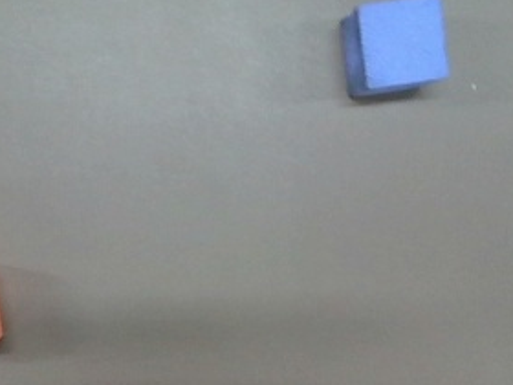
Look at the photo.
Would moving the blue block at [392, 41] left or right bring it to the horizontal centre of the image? left
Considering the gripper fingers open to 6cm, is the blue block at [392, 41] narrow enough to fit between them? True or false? false
